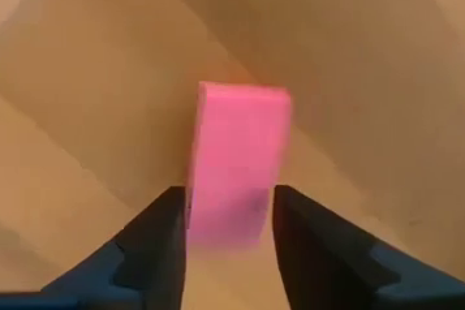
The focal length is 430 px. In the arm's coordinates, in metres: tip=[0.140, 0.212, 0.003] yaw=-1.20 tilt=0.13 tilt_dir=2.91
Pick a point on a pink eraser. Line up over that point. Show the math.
Pink eraser: pixel (237, 162)
Where the gripper would land: (234, 203)
Error right in the image ≈ 0.001 m
Error up in the image ≈ 0.013 m
Image right, in the arm's axes = (cos(yaw), sin(yaw)) = (cos(-1.20), sin(-1.20)) = (0.362, -0.932)
Image up, in the arm's axes = (-sin(yaw), cos(yaw)) = (0.932, 0.362)
Move = error right × image right + error up × image up = 0.001 × (0.362, -0.932) + 0.013 × (0.932, 0.362) = (0.012, 0.004) m
Goal = tip + move = (0.140, 0.212) + (0.012, 0.004) = (0.152, 0.216) m
Length of the move = √(0.012² + 0.004²) = 0.013 m
Lined up before moving (within 0.02 m)? 0.013 < 0.02, so yes
